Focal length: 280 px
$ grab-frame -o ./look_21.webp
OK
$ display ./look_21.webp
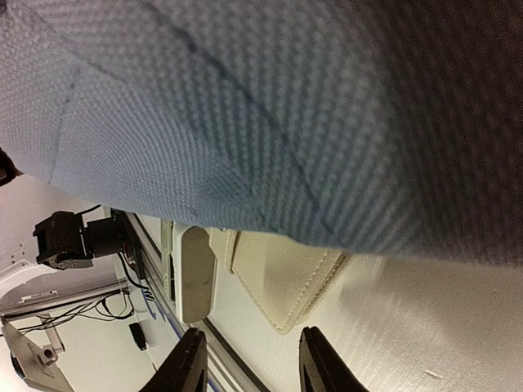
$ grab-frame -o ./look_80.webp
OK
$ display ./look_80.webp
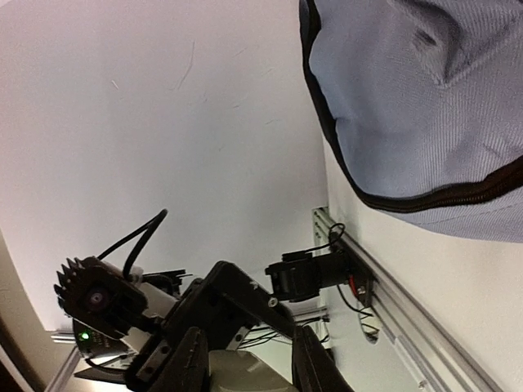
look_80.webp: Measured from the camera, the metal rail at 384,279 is 0.378 meters away.
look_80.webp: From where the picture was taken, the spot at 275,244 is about 0.695 meters away.
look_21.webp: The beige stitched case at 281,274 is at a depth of 0.114 meters.
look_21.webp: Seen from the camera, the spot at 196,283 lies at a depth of 0.191 meters.
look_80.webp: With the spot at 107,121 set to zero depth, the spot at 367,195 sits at -0.405 meters.
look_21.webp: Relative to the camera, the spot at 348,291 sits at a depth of 0.099 meters.
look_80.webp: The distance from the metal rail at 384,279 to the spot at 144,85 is 0.616 meters.
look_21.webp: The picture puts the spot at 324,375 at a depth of 0.067 meters.
